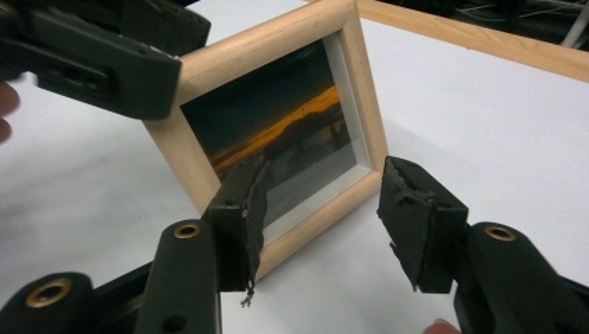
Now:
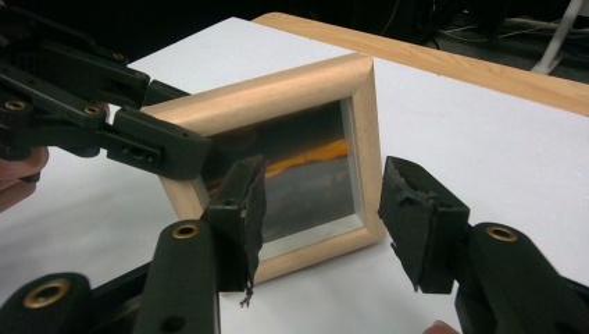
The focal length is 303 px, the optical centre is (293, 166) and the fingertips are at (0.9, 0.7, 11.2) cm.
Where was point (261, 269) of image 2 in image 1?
[264, 258]
